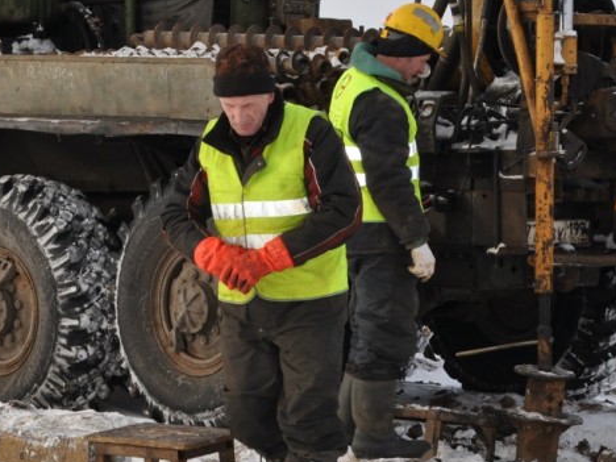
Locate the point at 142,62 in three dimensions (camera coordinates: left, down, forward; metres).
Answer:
(0.78, -0.80, 8.91)

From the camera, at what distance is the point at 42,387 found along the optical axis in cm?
946

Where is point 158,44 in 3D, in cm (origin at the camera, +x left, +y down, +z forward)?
(77, -97, 977)

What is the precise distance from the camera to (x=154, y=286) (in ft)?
29.5

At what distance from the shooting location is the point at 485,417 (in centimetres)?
827

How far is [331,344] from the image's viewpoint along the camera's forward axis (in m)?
6.46

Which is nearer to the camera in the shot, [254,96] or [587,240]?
[254,96]

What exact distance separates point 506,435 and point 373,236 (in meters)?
1.29

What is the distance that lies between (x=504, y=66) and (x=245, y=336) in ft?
8.70

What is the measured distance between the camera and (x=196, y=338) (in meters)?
8.87

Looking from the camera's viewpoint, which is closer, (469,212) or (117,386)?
(469,212)

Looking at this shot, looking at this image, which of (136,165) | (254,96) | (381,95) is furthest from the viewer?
(136,165)

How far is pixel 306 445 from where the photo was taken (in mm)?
6430

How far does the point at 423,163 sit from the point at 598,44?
1.10 meters

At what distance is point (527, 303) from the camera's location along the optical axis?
1007 cm

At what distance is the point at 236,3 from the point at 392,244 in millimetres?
2688

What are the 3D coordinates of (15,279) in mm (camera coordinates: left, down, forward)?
(1513, 254, 9743)

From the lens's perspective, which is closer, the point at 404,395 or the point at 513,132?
the point at 513,132

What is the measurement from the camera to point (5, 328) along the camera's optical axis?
9.75m

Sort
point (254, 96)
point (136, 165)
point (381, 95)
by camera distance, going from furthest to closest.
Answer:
point (136, 165)
point (381, 95)
point (254, 96)

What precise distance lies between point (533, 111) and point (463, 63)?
2.18ft

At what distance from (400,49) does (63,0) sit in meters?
3.26

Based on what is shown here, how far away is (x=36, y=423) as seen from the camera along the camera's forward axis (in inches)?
325
